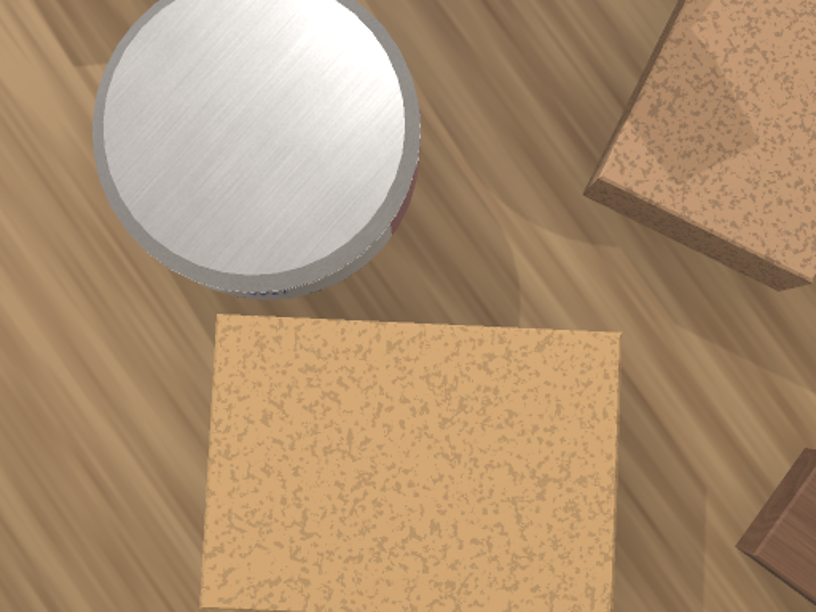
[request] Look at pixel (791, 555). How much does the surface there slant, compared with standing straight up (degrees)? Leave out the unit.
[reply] 90
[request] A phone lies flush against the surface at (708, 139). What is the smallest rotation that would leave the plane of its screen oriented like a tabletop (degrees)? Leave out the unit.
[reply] 0
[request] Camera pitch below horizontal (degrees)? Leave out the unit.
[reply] 86
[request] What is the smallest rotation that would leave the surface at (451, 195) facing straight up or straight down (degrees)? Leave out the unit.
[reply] 0
